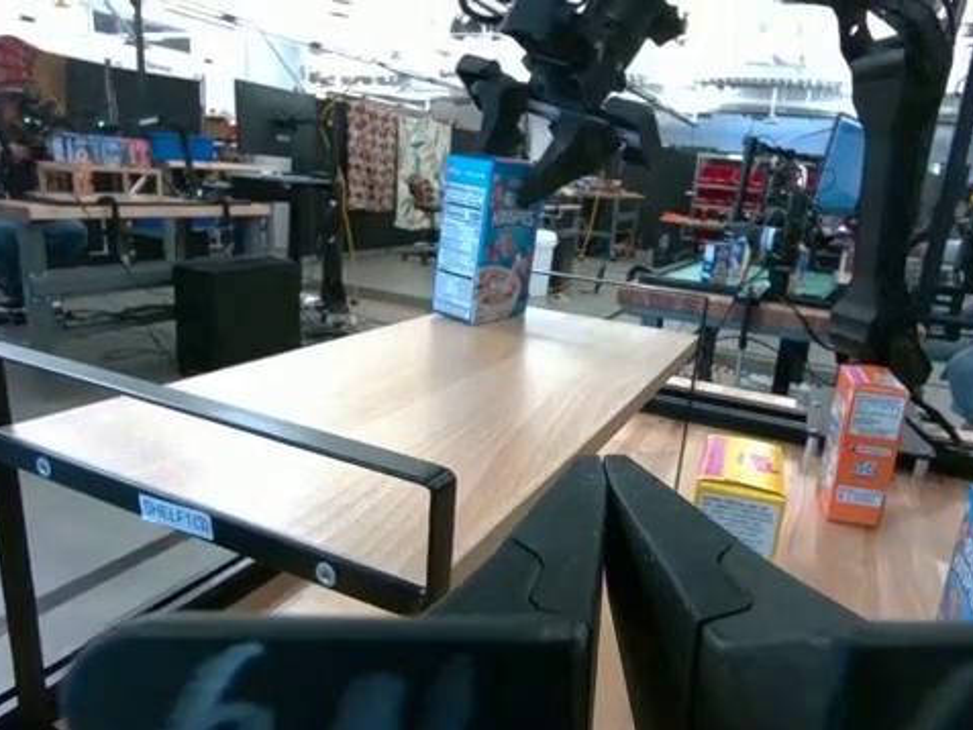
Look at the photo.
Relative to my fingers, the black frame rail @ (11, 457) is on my left.
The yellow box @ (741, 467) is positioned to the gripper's right.
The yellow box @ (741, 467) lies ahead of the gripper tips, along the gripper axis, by 20.9 cm.
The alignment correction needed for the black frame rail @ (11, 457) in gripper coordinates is 21.1 cm left and 5.7 cm down.
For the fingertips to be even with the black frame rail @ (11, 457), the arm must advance 12.1 cm.
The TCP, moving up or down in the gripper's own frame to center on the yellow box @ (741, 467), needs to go 10.7 cm down.
